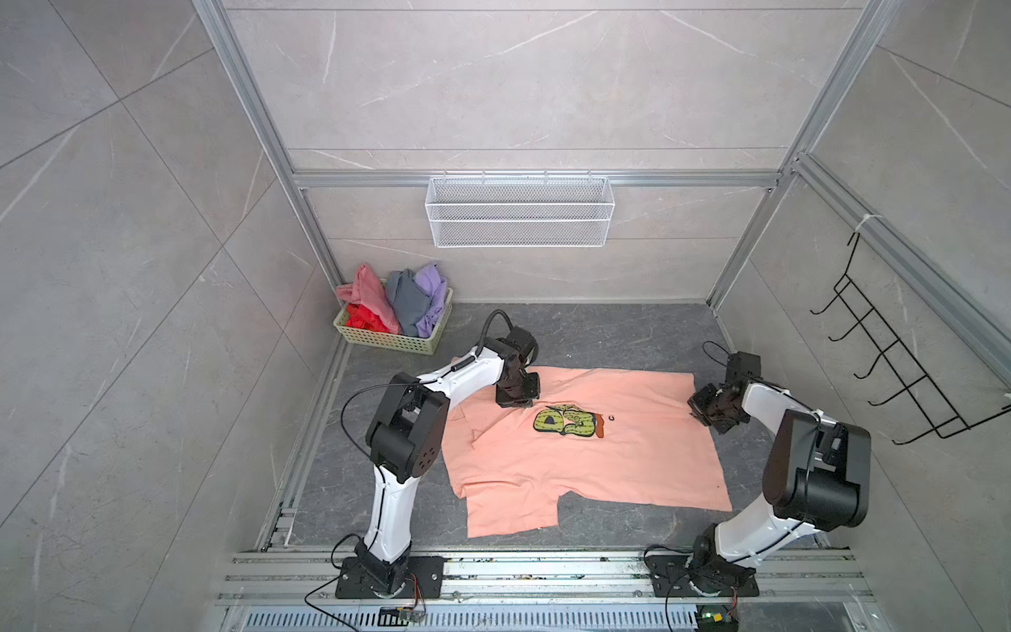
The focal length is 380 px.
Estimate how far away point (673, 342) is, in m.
1.135
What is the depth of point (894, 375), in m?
0.674
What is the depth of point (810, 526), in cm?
49.9
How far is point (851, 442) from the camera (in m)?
0.480
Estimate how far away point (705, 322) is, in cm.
119.4
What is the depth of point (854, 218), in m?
0.735
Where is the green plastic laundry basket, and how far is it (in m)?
(426, 345), 1.052 m
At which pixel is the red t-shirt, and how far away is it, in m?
(357, 316), 1.011 m
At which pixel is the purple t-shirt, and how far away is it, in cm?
(428, 280), 108.1 cm
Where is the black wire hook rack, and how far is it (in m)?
(901, 394), 0.668 m
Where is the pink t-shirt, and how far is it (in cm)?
(368, 292), 107.3 cm
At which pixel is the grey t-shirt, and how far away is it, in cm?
(408, 302), 109.0 cm
